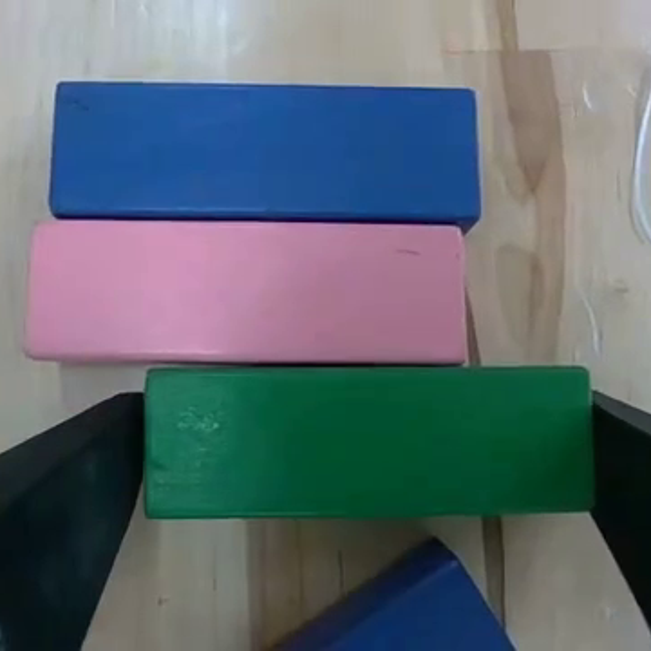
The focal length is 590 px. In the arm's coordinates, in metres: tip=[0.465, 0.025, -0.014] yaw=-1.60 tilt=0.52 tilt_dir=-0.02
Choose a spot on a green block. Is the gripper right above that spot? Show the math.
Green block: pixel (277, 442)
Where the gripper would land: (369, 421)
Gap right in the picture: about -0.016 m
Gap up in the picture: about -0.002 m
Picture right, in the arm's axes = (cos(yaw), sin(yaw)) = (cos(-1.60), sin(-1.60)) = (-0.029, -1.000)
Picture up, in the arm's axes = (-sin(yaw), cos(yaw)) = (1.000, -0.029)
Move = gap right * picture right + gap up * picture up = -0.016 * (-0.029, -1.000) + (-0.002) * (1.000, -0.029) = (-0.002, 0.016) m
Target = tip + move = (0.465, 0.025) + (-0.002, 0.016) = (0.463, 0.041) m
Length of the move = sqrt((-0.002)^2 + 0.016^2) = 0.016 m
Lined up (within 0.02 m)? 0.016 < 0.02, so yes
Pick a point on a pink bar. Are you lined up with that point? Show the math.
Pink bar: pixel (241, 292)
Where the gripper would land: (369, 421)
Gap right in the picture: about -0.022 m
Gap up in the picture: about 0.020 m
Picture right, in the arm's axes = (cos(yaw), sin(yaw)) = (cos(-1.60), sin(-1.60)) = (-0.029, -1.000)
Picture up, in the arm's axes = (-sin(yaw), cos(yaw)) = (1.000, -0.029)
Move = gap right * picture right + gap up * picture up = -0.022 * (-0.029, -1.000) + 0.020 * (1.000, -0.029) = (0.021, 0.021) m
Target = tip + move = (0.465, 0.025) + (0.021, 0.021) = (0.486, 0.046) m
Length of the move = sqrt(0.021^2 + 0.021^2) = 0.030 m
Lined up (within 0.02 m)? 0.030 >= 0.02, so no
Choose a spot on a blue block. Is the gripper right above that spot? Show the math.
Blue block: pixel (169, 150)
Where the gripper would land: (369, 421)
Gap right in the picture: about -0.034 m
Gap up in the picture: about 0.044 m
Picture right, in the arm's axes = (cos(yaw), sin(yaw)) = (cos(-1.60), sin(-1.60)) = (-0.029, -1.000)
Picture up, in the arm's axes = (-sin(yaw), cos(yaw)) = (1.000, -0.029)
Move = gap right * picture right + gap up * picture up = -0.034 * (-0.029, -1.000) + 0.044 * (1.000, -0.029) = (0.045, 0.033) m
Target = tip + move = (0.465, 0.025) + (0.045, 0.033) = (0.510, 0.058) m
Length of the move = sqrt(0.045^2 + 0.033^2) = 0.056 m
Lined up (within 0.02 m)? 0.056 >= 0.02, so no
